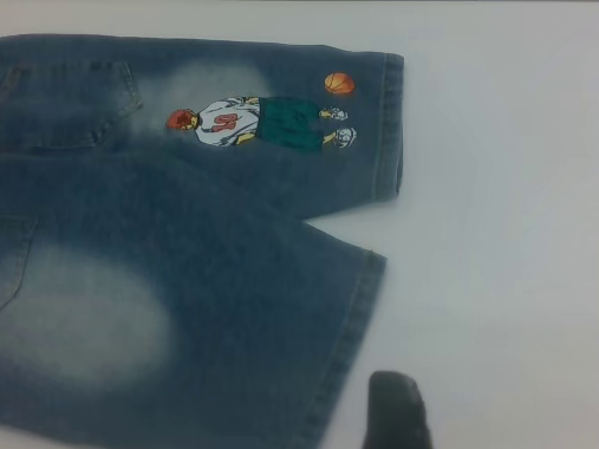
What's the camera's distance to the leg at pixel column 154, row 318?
The leg at pixel column 154, row 318 sits about 19.5in away.
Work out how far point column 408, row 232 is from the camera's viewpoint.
I'd say 21.0in.
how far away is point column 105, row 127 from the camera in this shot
Close to 24.6in.
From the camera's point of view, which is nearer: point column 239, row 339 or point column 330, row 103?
Looks like point column 239, row 339.
